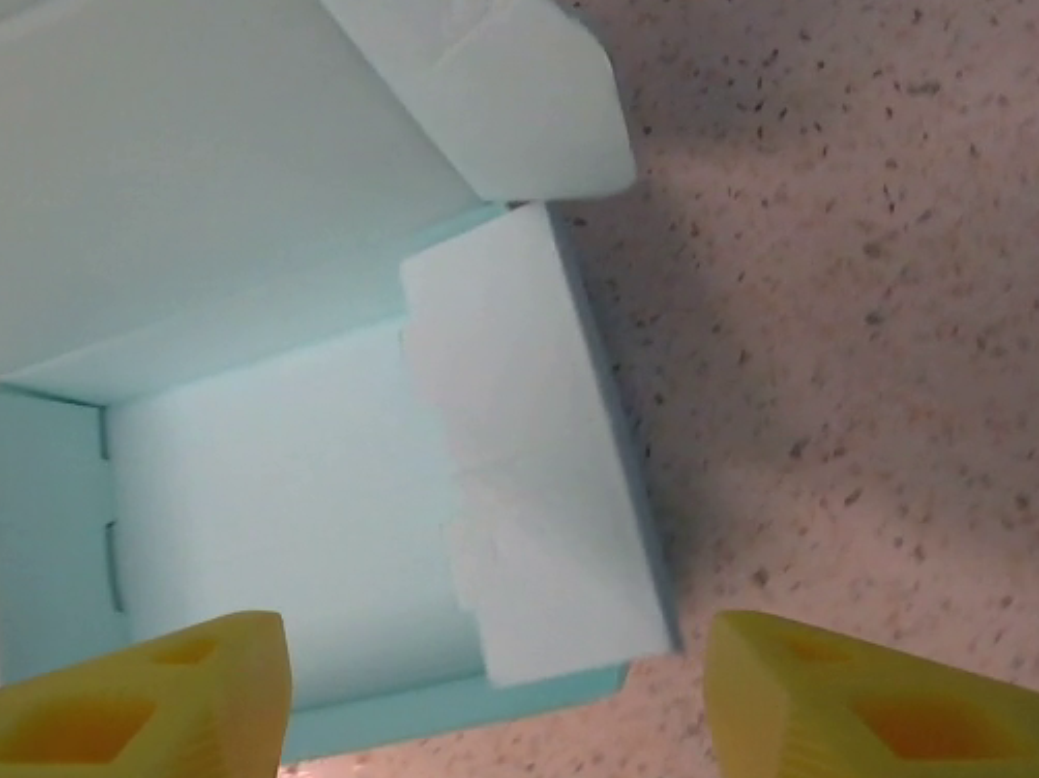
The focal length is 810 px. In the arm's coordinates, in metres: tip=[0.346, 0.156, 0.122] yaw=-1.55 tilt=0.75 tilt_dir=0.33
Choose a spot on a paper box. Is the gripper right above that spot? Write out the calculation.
Paper box: at (179, 154)
Where the gripper would land: (590, 612)
Error right in the image ≈ -0.055 m
Error up in the image ≈ 0.075 m
Image right, in the arm's axes = (cos(yaw), sin(yaw)) = (cos(-1.55), sin(-1.55)) = (0.021, -1.000)
Image up, in the arm's axes = (-sin(yaw), cos(yaw)) = (1.000, 0.021)
Move = error right × image right + error up × image up = -0.055 × (0.021, -1.000) + 0.075 × (1.000, 0.021) = (0.074, 0.057) m
Target = tip + move = (0.346, 0.156) + (0.074, 0.057) = (0.420, 0.213) m
Distance to move = √(0.074² + 0.057²) = 0.093 m
Lined up (within 0.02 m)? 0.093 ≥ 0.02, so no
